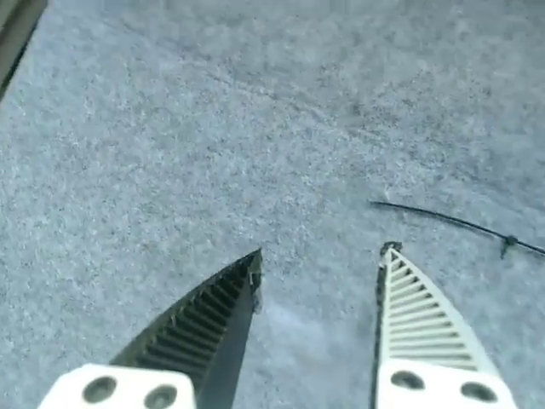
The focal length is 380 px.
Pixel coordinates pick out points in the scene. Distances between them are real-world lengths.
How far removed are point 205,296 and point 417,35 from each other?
8.09 inches

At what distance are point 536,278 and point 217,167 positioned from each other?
19.6 centimetres

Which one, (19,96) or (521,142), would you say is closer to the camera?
(521,142)

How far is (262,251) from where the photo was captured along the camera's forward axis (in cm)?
24.6

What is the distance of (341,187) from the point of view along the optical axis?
23.5 centimetres

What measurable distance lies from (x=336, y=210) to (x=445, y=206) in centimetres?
6.1

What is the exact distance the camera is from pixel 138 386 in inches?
2.92

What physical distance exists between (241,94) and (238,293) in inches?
7.03

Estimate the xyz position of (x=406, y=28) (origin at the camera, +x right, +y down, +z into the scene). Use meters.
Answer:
(0.081, -0.105, 0.232)

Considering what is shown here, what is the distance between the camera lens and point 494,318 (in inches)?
8.16

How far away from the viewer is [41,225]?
0.296 m

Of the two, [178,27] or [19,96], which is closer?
[178,27]

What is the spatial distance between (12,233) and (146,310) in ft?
0.438

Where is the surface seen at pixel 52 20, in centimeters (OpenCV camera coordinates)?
(-17.7, -14.8, 31.1)

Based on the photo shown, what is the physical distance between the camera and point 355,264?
0.753ft

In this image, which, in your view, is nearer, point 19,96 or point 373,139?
point 373,139

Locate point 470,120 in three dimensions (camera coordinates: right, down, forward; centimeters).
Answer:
(11.2, -4.7, 21.8)

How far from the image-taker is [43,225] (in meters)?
0.295

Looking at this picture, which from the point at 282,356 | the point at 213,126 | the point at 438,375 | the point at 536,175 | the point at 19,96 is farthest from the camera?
the point at 19,96

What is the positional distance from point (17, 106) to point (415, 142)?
306 mm

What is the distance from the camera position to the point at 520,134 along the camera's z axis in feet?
0.691

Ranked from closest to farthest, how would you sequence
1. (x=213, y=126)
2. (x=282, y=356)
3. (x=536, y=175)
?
(x=536, y=175) < (x=282, y=356) < (x=213, y=126)

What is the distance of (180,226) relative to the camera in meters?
0.263
